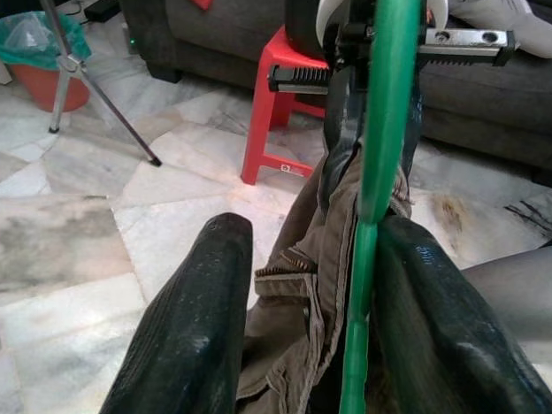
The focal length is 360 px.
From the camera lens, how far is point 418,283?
0.066 m

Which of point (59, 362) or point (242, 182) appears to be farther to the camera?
point (242, 182)

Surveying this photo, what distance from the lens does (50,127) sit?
3.948 ft

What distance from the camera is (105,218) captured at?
102.1 cm

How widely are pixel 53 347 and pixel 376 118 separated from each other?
0.951 m

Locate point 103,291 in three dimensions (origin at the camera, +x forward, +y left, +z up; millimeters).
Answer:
(885, 429, -210)

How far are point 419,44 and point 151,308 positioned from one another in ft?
0.586

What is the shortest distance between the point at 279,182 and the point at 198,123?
1.356 ft

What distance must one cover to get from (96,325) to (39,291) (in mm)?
176

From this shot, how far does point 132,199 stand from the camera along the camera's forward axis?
107.8cm

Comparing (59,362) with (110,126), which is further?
(110,126)

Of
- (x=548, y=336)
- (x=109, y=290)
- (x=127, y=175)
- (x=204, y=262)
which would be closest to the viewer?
(x=204, y=262)

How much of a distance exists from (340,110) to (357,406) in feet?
0.423

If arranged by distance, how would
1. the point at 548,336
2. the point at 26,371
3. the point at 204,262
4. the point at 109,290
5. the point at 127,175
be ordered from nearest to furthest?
the point at 204,262 < the point at 548,336 < the point at 26,371 < the point at 109,290 < the point at 127,175

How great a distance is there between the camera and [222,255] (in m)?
0.070

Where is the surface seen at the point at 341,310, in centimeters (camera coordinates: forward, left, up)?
(9.8, -1.8, -2.8)

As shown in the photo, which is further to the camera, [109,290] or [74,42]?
[74,42]

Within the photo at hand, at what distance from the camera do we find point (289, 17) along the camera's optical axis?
82.5 centimetres

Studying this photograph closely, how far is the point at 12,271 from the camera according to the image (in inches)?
35.24

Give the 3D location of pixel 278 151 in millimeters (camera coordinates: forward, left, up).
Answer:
(1286, -9, 200)

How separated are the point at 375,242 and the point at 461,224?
1172 mm

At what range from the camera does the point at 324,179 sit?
0.538 feet

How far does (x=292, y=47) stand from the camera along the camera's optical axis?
0.867 meters
